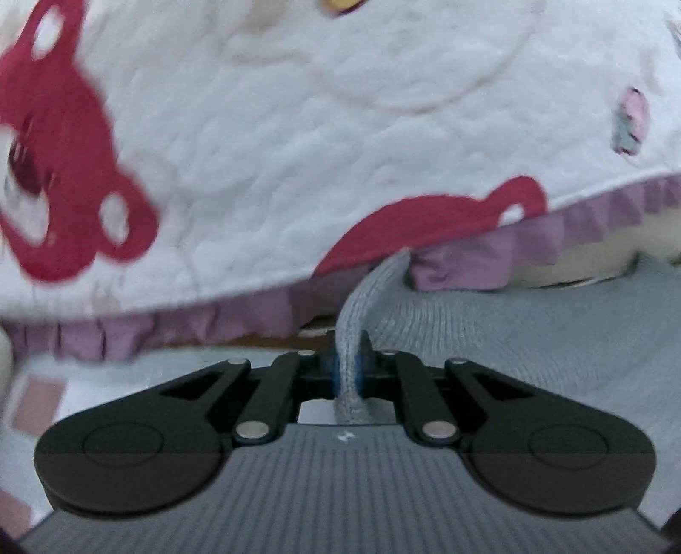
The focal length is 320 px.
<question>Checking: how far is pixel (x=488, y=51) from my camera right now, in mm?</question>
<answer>160</answer>
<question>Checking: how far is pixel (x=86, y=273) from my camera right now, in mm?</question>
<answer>200</answer>
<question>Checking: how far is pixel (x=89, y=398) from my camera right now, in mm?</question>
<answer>184</answer>
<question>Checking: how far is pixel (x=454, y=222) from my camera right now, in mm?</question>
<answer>227</answer>
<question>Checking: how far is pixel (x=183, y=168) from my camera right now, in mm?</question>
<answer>176</answer>
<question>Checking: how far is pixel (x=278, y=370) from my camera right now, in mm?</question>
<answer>94</answer>
